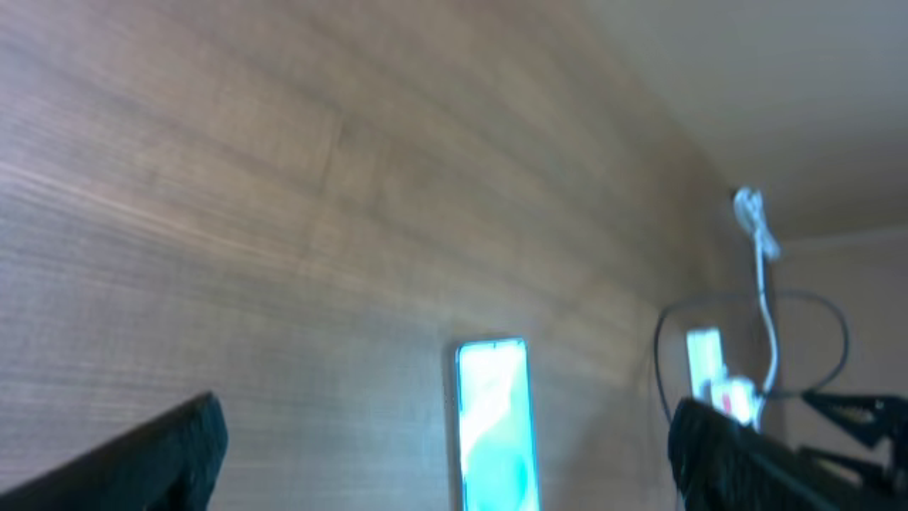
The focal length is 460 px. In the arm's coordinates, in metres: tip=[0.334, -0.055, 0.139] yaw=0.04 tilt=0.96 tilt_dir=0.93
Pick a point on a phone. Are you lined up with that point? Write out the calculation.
Phone: pixel (497, 446)
Going straight down, the gripper lands at: (221, 389)
Error right in the image: about 0.177 m
Error up in the image: about -0.040 m
Image right, in the arm's axes = (cos(yaw), sin(yaw)) = (cos(0.04), sin(0.04)) = (0.999, 0.040)
Image up, in the arm's axes = (-sin(yaw), cos(yaw)) = (-0.040, 0.999)
Move = error right * image right + error up * image up = 0.177 * (0.999, 0.040) + (-0.040) * (-0.040, 0.999) = (0.178, -0.033) m
New position = tip + move = (0.334, -0.055) + (0.178, -0.033) = (0.512, -0.088) m
Distance to move = sqrt(0.178^2 + (-0.033)^2) = 0.181 m
Lined up (within 0.02 m)? 0.181 >= 0.02, so no
